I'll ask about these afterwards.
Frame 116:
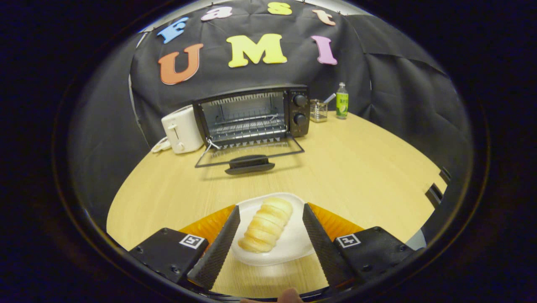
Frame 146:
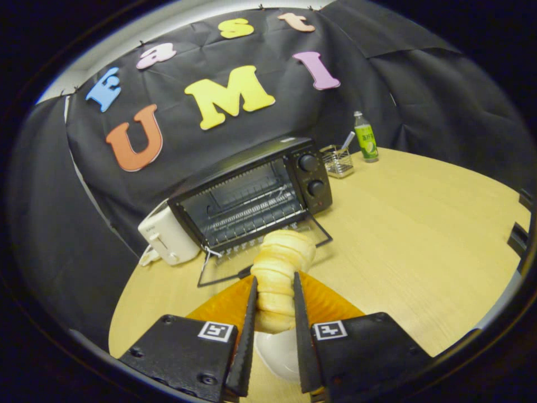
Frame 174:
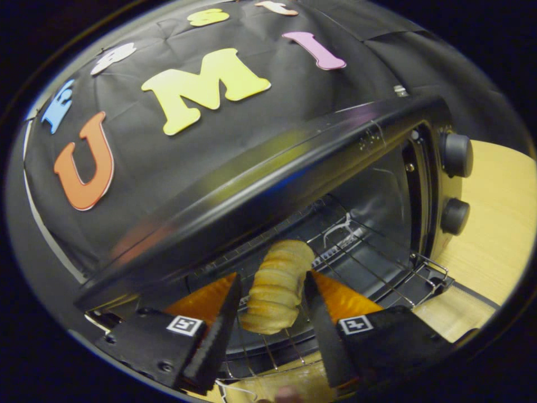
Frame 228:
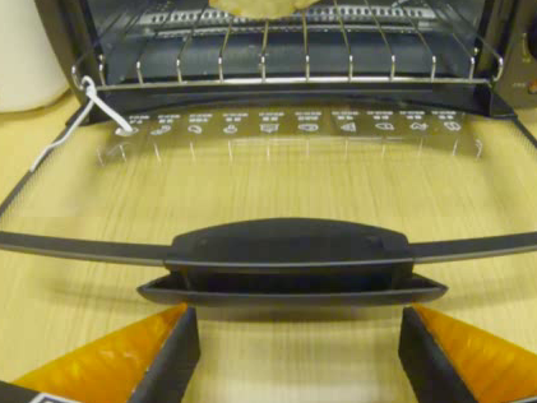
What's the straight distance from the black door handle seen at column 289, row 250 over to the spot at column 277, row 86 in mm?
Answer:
143
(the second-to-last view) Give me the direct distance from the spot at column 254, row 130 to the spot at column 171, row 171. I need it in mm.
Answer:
253
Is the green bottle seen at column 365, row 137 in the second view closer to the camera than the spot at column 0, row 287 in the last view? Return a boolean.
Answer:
False
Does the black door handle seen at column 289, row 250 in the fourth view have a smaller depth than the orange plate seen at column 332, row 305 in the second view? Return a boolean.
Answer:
False
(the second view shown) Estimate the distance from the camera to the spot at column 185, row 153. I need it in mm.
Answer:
707
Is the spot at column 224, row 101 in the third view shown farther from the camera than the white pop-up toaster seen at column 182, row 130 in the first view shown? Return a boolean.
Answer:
True
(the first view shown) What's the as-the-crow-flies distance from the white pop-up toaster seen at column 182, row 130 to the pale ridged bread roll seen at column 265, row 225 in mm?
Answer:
408
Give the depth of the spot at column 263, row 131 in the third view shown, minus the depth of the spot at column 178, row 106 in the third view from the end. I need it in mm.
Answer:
-184
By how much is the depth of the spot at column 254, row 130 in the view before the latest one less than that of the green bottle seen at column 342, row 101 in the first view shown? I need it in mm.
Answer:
68
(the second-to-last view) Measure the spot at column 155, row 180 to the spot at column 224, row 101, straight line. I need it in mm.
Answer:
313
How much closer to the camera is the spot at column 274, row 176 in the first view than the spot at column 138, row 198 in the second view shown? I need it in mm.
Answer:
432
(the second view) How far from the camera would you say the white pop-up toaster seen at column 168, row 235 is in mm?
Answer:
406
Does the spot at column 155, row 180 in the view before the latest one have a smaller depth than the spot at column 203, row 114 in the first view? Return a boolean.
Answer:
False
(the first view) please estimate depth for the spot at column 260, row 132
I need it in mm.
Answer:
421
